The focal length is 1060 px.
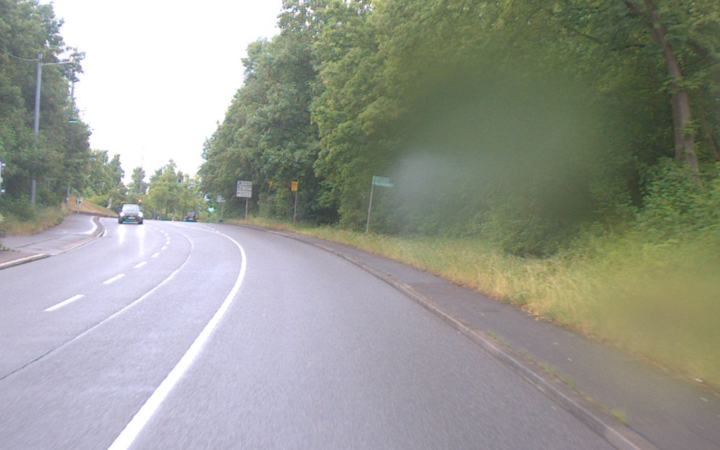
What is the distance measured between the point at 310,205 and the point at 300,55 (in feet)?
32.5

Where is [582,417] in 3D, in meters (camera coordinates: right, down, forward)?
(1.70, 1.40, 8.05)

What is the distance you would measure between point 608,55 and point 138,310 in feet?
38.1

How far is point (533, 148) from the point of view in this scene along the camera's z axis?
23.8 metres

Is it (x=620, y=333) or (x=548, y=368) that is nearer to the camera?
(x=548, y=368)

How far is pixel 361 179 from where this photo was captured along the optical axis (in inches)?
1917

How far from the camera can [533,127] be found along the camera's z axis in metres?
24.6

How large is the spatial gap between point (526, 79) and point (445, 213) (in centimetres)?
2106

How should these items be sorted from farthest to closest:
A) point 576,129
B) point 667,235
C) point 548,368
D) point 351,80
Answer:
point 351,80, point 576,129, point 667,235, point 548,368

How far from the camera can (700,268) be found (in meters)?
17.0

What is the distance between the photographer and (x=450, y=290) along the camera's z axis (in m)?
19.5

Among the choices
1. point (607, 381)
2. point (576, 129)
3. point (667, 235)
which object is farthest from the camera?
point (576, 129)

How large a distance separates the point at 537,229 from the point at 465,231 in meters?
14.0

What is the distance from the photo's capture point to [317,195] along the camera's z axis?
7205 centimetres

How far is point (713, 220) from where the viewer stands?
19079 millimetres

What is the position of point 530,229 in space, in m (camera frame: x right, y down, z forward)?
(4.30, 0.10, 26.54)

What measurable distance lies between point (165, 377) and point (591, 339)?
200 inches

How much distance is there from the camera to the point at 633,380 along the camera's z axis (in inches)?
365

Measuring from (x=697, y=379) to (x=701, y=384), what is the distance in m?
0.23

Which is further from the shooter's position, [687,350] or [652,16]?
[652,16]

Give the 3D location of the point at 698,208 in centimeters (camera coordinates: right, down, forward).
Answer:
(667, -30, 2075)

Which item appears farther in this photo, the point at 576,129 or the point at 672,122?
the point at 672,122

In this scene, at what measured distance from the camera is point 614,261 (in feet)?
69.5
